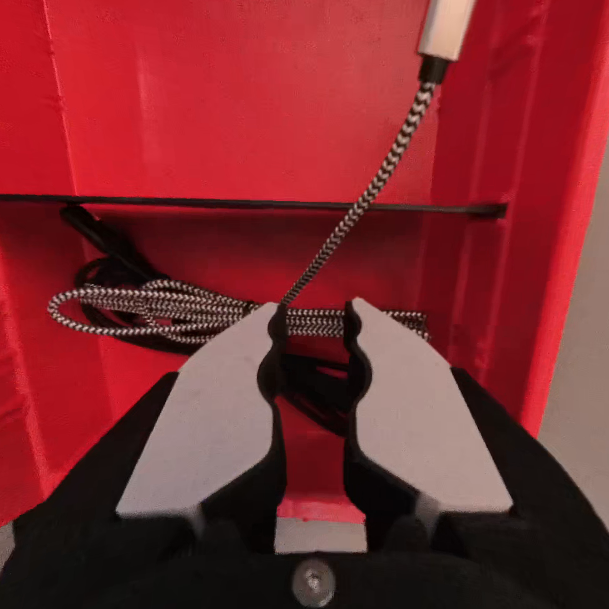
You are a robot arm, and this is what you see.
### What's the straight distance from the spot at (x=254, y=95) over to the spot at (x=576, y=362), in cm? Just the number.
21.8

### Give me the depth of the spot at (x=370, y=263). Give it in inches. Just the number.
7.6

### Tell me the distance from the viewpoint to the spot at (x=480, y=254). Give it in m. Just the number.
0.126

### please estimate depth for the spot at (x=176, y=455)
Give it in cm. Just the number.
7.2

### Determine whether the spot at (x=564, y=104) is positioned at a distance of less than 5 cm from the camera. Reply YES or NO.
NO

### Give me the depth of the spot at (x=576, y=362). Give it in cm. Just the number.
19.4

